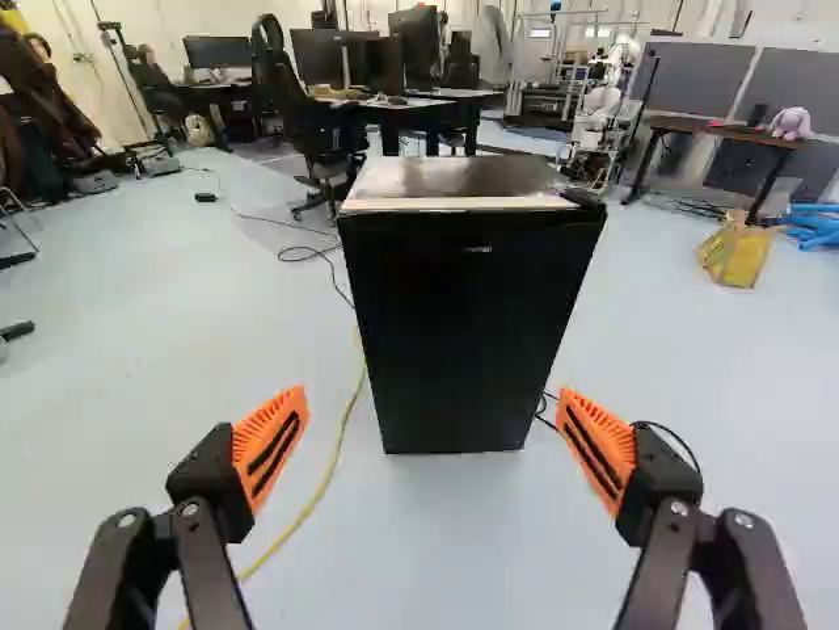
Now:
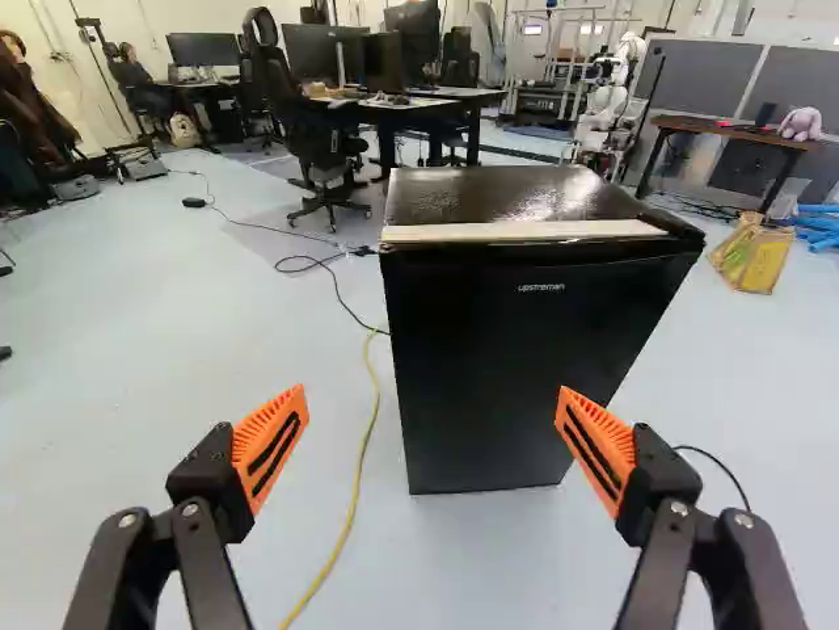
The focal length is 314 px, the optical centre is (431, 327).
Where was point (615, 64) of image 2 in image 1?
[608, 66]
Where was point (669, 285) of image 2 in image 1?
[584, 255]
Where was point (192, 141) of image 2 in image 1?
[205, 139]
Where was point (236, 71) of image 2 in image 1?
[249, 73]
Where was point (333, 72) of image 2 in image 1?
[339, 74]
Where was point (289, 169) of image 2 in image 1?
[296, 167]
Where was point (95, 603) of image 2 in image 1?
on the gripper
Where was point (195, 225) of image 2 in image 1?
[206, 217]
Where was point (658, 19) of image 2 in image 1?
[667, 21]
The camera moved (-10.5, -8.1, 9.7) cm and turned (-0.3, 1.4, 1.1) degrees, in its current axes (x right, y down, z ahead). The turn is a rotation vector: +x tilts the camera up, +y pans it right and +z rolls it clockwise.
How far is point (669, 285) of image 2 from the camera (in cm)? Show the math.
Same point in image 1: (584, 255)
Lens distortion: small
Without the rotation = (584, 255) rotated by (0.3, -1.4, -1.1) degrees = (573, 251)
Disparity in x = 573 - 669 = -96 px
Pixels from centre = 573 - 431 = 142 px
Depth = (focal length * move right - pixels from centre * move ahead) / disparity = (314 * (-10.5) - 142 * 9.7) / (-96) = (-3297 - 1377.4) / (-96) = -4674.4 / (-96) = 48.7 cm
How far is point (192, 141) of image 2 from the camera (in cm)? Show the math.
Same point in image 1: (205, 139)
Lens distortion: small
Without the rotation = (205, 139) rotated by (0.3, -1.4, -1.1) degrees = (189, 138)
Disparity in x = 189 - 192 = -3 px, too small to triangulate
Depth by eye ~ 480.6 cm
